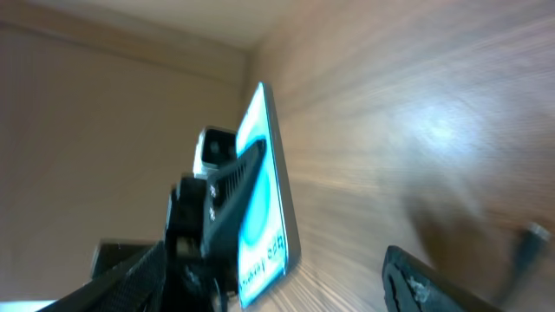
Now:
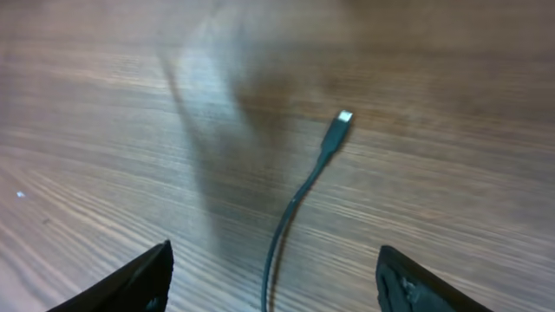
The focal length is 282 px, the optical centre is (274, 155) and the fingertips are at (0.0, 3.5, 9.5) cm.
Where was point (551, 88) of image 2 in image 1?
out of view
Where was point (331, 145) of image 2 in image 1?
[524, 259]
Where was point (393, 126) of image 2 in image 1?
out of view
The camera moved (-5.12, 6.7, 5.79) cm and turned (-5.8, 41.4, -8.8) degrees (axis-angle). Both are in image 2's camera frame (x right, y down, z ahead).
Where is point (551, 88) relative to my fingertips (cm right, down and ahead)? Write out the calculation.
In image 1: out of view, so can't triangulate
Estimated depth: about 15.9 cm
Right of the camera = (x - centre x) * depth / focal length = (551 - 274) * 15.9 / 282 = 15.6 cm
Down from the camera = (y - centre y) * depth / focal length = (88 - 155) * 15.9 / 282 = -3.8 cm
From the fingertips = (right, down, depth) - fingertips = (15.6, -3.8, 15.9) - (0.0, 3.5, 9.5) = (15.6, -7.3, 6.4) cm
Between the fingers? no
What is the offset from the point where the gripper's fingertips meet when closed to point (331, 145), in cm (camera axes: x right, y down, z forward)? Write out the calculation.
In image 1: (524, 259)
Lens distortion: small
Without the rotation = (524, 259) rotated by (5.8, -41.4, 8.8) degrees = (262, 220)
Shift in y = 220 - 145 = 75 px
Pixels from centre = 220 - 155 = 65 px
Depth = (focal length * move down - pixels from centre * move ahead) / shift = (282 * 6.7 - 65 * 5.79) / 75 = (1889.4 - 376.35) / 75 = 1513.05 / 75 = 20.2 cm
Right of the camera = (x - centre x) * depth / focal length = (331 - 274) * 20.2 / 282 = 4.1 cm
Down from the camera = (y - centre y) * depth / focal length = (145 - 155) * 20.2 / 282 = -0.7 cm
From the fingertips = (right, down, depth) - fingertips = (4.1, -0.7, 20.2) - (0.0, 3.5, 9.5) = (4.1, -4.2, 10.7) cm
Between the fingers? no
